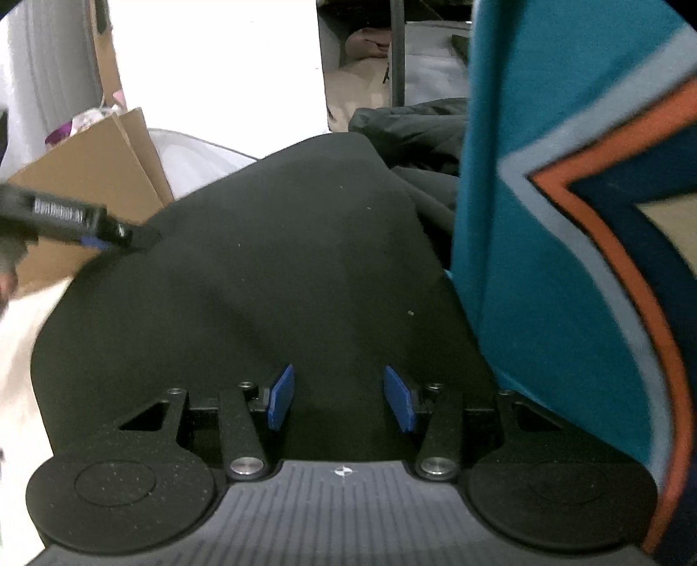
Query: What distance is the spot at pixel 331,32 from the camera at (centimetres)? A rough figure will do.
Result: It's roughly 62cm from the lens.
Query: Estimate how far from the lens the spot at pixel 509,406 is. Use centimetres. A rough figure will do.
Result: That's 8cm.
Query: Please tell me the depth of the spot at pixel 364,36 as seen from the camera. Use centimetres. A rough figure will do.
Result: 55cm.
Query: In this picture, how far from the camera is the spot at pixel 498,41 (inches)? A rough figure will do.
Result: Approximately 3in.
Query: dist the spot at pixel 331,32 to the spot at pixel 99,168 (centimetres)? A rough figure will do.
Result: Around 66cm.
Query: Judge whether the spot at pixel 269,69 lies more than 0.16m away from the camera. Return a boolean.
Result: True
